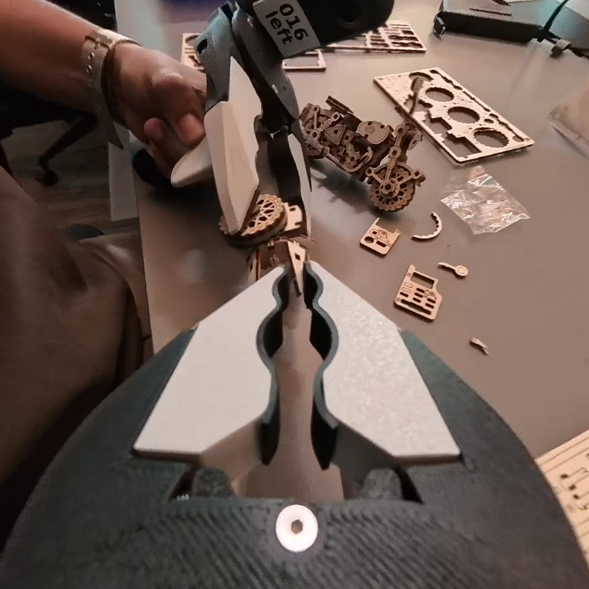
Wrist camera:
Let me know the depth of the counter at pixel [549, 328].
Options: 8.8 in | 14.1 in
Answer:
8.8 in
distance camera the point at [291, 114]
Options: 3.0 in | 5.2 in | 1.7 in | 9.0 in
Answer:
9.0 in
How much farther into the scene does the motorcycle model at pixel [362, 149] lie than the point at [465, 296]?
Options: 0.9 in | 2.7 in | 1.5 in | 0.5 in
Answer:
1.5 in
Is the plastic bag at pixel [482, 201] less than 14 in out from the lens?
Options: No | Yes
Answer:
Yes
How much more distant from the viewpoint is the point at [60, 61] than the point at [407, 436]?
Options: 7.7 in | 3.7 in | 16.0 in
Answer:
7.7 in
